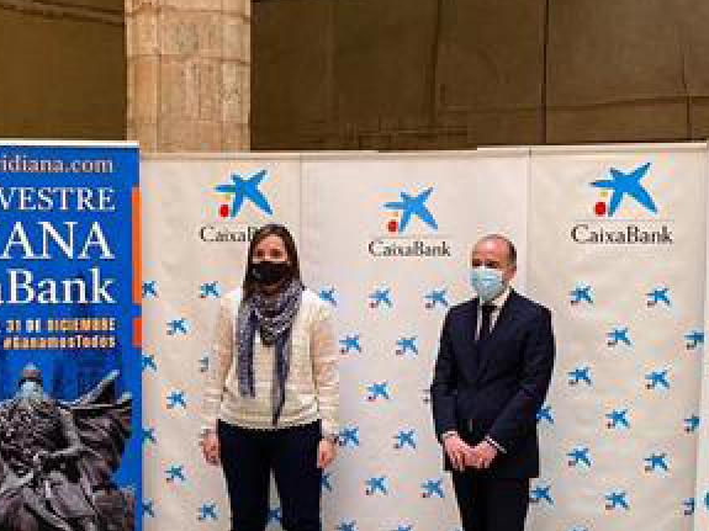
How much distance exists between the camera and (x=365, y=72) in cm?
1132

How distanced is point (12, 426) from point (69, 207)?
0.94 meters

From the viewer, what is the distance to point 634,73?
9823 millimetres

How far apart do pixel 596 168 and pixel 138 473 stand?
227 centimetres

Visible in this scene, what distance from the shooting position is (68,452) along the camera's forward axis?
5051 millimetres

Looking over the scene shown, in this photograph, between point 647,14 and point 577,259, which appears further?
point 647,14

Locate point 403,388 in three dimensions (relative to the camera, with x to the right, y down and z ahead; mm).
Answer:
(200, 503, 4993)

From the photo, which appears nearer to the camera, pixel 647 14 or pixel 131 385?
pixel 131 385

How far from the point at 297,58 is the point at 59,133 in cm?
241

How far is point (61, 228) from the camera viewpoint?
5.07 metres

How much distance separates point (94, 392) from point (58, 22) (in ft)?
21.4

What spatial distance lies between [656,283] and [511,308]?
66cm

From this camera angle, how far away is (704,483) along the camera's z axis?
14.7ft

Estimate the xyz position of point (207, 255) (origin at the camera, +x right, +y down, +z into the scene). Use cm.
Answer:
(-63, -4, 523)

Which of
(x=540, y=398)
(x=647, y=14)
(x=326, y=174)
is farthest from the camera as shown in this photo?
(x=647, y=14)

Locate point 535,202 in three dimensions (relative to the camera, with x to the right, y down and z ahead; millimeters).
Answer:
(714, -247, 4887)

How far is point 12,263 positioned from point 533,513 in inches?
92.5

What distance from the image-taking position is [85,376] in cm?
509

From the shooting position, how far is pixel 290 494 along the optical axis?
4.75m

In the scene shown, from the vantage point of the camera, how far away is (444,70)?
10805 millimetres

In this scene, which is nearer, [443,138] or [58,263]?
[58,263]

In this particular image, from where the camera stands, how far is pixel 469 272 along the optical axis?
16.1 feet

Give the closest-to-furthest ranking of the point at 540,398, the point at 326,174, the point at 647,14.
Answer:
the point at 540,398, the point at 326,174, the point at 647,14
